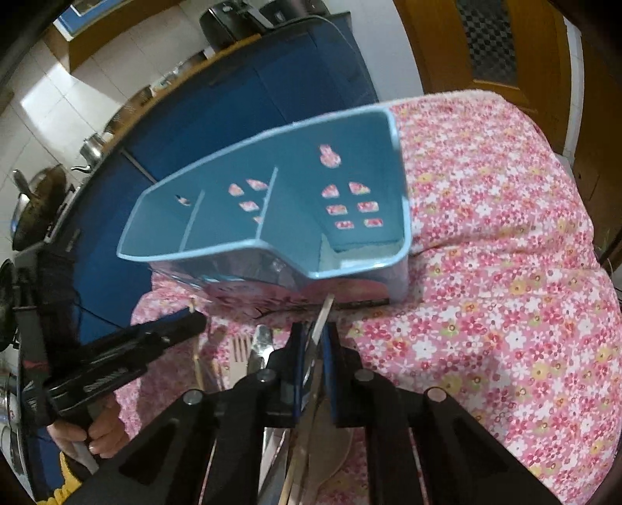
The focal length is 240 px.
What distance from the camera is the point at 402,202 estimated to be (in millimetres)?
103

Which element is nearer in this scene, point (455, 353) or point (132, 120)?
point (455, 353)

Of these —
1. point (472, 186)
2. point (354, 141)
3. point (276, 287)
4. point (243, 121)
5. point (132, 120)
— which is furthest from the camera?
point (243, 121)

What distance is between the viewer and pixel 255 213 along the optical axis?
172 millimetres

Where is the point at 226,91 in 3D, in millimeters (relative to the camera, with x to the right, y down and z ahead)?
(-250, -526, 521)

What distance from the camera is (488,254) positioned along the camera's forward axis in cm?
14.4

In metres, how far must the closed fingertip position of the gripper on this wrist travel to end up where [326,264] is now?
0.072

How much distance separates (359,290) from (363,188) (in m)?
0.060

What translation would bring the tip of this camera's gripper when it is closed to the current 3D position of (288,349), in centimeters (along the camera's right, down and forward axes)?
(-1.1, -0.3, -3.3)

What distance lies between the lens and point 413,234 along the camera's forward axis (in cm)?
17.4

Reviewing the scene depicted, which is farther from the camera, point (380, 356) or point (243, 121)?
point (243, 121)

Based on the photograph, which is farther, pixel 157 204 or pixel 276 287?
pixel 157 204

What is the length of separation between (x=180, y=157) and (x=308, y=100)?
0.559 meters

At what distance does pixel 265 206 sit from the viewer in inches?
4.48

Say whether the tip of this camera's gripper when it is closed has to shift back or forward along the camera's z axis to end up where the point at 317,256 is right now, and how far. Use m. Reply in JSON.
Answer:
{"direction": "forward", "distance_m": 0.047}

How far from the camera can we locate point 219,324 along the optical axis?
8.09 inches

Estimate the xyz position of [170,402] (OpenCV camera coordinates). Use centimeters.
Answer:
(-14.4, 13.4, 18.5)

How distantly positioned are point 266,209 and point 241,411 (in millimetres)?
89

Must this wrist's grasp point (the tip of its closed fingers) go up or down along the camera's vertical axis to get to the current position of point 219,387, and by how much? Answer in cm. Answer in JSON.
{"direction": "down", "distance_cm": 6.2}

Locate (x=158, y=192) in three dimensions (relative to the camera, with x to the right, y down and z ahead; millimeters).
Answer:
(-122, -62, 154)

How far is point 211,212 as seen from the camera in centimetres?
15.6

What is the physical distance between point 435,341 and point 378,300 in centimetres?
4.6

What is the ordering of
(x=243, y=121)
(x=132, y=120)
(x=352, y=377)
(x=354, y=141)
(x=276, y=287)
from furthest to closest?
(x=243, y=121) > (x=132, y=120) > (x=276, y=287) > (x=354, y=141) > (x=352, y=377)

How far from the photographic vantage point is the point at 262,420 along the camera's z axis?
63 millimetres

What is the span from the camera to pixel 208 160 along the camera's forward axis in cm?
12.4

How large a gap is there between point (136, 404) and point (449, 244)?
0.382m

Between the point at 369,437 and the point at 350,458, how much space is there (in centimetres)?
8.4
